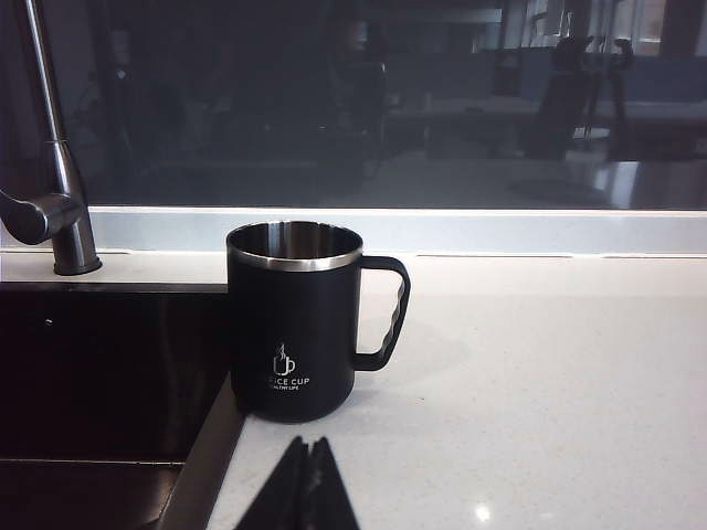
Prompt: Ignore everything else; how wide is the matte black mug at (295, 320)? Use a full sentence.
Response: The width of the matte black mug at (295, 320) is 10.9 centimetres.

